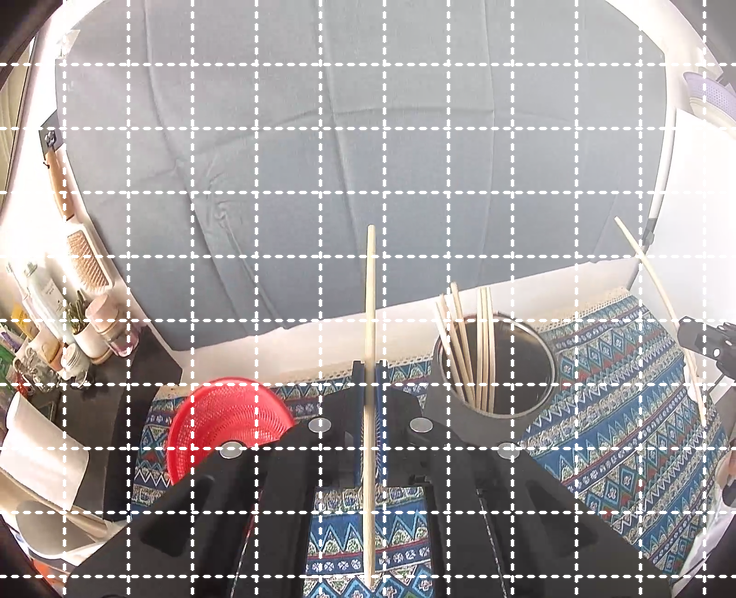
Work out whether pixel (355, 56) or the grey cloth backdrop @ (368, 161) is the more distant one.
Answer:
That's the grey cloth backdrop @ (368, 161).
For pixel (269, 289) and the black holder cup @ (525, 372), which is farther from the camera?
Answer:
My answer is pixel (269, 289).
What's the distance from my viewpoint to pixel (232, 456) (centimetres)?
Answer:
Depth: 6.3 cm.
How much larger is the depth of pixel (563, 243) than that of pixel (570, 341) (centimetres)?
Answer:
7.6 cm.
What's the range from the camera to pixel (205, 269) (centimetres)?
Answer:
Pixel (205, 269) sits about 36.2 cm away.
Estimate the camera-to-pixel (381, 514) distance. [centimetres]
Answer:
Somewhere near 24.3 cm.
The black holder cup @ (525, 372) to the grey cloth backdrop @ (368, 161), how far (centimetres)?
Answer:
Best guess: 28.8 cm.
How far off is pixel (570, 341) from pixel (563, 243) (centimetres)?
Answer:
About 20.3 cm, straight-line.
